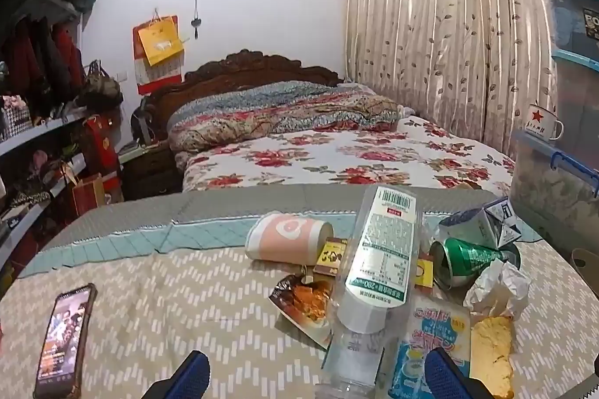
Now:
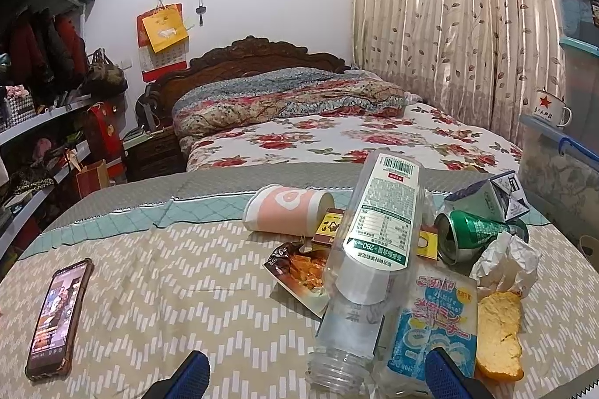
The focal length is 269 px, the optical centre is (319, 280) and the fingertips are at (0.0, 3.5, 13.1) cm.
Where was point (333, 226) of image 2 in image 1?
[333, 256]
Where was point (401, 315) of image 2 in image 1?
[400, 346]
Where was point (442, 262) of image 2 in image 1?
[437, 288]
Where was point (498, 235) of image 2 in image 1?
[491, 262]
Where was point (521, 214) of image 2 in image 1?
[514, 239]
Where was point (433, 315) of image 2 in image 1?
[429, 345]
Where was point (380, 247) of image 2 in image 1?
[381, 284]
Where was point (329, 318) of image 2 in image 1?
[333, 350]
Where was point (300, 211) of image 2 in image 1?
[301, 241]
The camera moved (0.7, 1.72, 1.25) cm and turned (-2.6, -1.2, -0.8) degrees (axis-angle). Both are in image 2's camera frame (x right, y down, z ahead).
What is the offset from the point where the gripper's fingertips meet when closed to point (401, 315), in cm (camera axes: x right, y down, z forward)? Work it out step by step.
In image 1: (400, 346)
Lens distortion: too large to triangulate
Depth by eye ≈ 17.0 cm
Right of the camera ≈ 5.4 cm
Down from the camera ≈ 2.3 cm
Offset = (right, down, depth) − fingertips = (5.4, 2.3, 17.0) − (0.0, 3.5, 13.1) = (5.4, -1.2, 3.9) cm
Between the fingers? no
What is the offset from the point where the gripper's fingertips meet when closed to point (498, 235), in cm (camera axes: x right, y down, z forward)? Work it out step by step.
In image 1: (491, 262)
Lens distortion: too large to triangulate
Depth by eye ≈ 20.4 cm
Right of the camera ≈ 16.3 cm
Down from the camera ≈ -4.1 cm
Offset = (right, down, depth) − fingertips = (16.3, -4.1, 20.4) − (0.0, 3.5, 13.1) = (16.3, -7.6, 7.3) cm
Between the fingers? no
